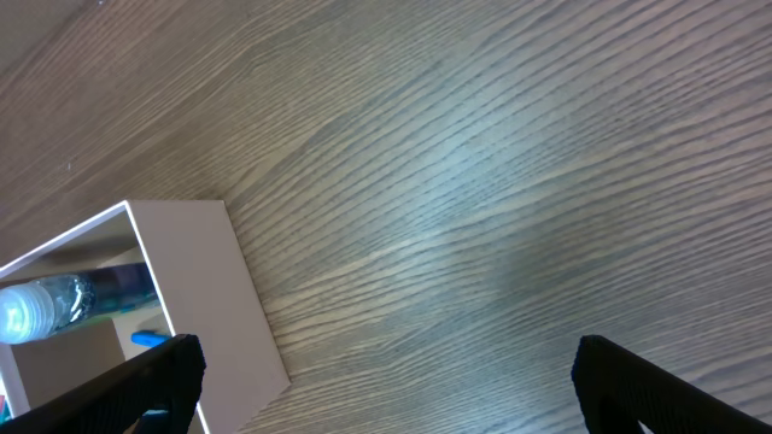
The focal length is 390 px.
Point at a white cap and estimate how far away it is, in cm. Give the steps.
Pixel: (28, 312)
Opposite edges: (27, 283), (27, 340)
Apparent size = 340 - 283 = 57 px
Real size ≈ 4.1 cm
Depth = focal length * real size / apparent size = 390 * 4.1 / 57 = 28.1 cm
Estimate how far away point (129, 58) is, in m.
0.407
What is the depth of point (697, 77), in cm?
26.5
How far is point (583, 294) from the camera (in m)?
0.288
